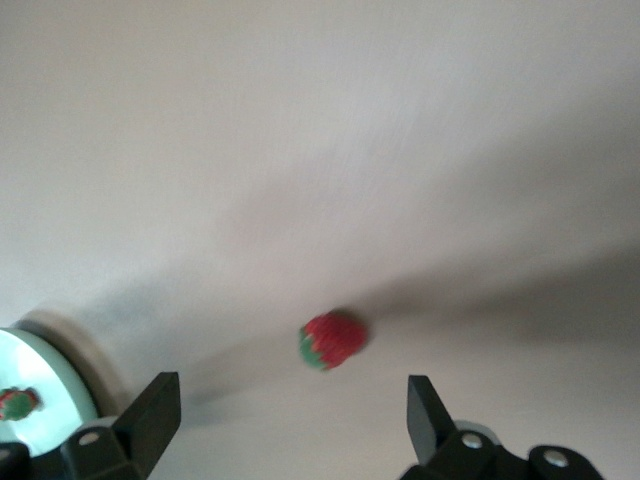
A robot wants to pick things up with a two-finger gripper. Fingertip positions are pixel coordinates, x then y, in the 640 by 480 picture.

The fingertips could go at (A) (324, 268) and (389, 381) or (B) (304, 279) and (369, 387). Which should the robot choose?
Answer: B

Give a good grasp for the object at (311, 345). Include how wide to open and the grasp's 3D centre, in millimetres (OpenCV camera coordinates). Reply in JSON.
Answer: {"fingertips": [[299, 305], [367, 365]], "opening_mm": 55, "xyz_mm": [6, 57, 238]}

